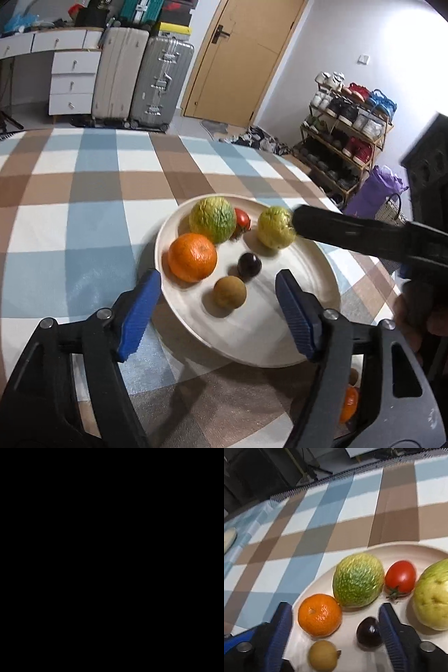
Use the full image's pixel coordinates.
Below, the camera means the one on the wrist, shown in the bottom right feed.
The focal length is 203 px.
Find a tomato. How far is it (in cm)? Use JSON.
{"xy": [401, 577], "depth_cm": 16.8}
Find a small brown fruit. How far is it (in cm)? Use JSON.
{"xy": [322, 657], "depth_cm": 15.2}
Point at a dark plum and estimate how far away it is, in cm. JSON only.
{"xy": [369, 631], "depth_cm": 15.3}
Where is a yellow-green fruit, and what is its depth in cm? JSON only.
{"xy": [444, 594], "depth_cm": 11.6}
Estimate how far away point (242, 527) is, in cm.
87.9
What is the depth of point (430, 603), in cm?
12.1
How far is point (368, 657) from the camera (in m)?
0.158
